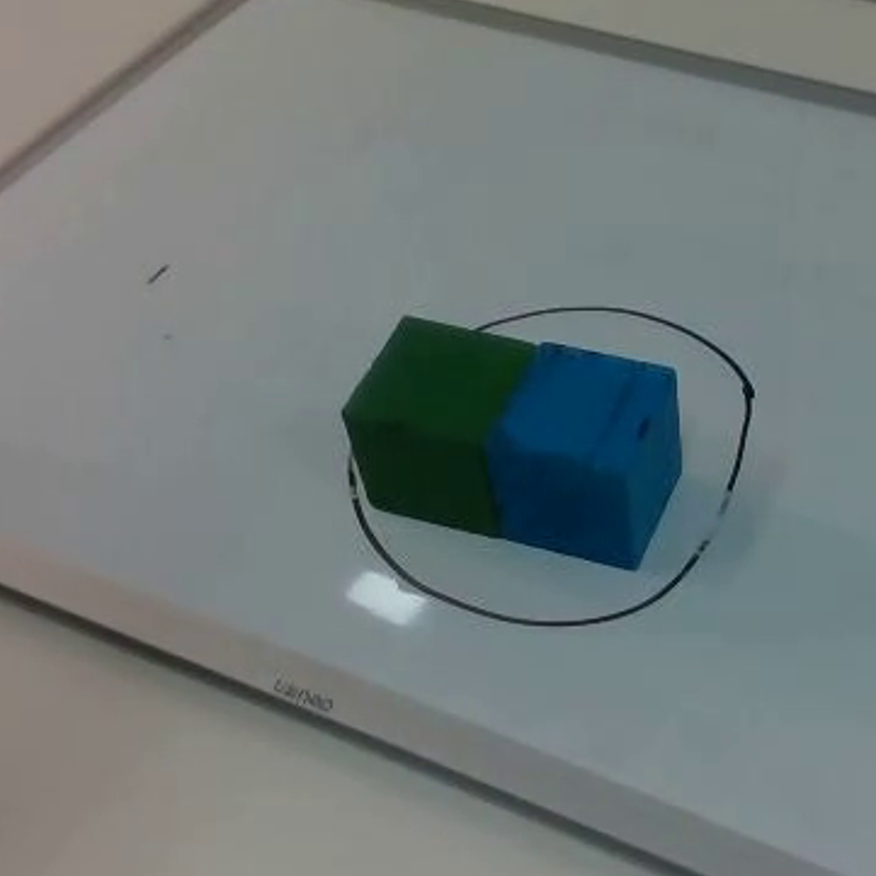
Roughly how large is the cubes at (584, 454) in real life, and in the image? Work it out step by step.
Actual span ~ 6.5 cm
Edges: (561, 551), (609, 358)
Span in the image = sqrt((609 - 561)**2 + (551 - 358)**2) = 199 px
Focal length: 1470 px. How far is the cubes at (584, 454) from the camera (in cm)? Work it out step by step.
Distance = focal length * actual span / span in the image = 1470 * 6.5 / 199 = 48.0 cm
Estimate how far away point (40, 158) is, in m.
0.66
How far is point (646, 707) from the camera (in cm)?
45.5
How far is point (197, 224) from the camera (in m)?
0.62
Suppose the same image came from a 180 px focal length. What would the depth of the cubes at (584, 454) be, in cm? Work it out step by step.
Distance = focal length * actual span / span in the image = 180 * 6.5 / 199 = 5.9 cm
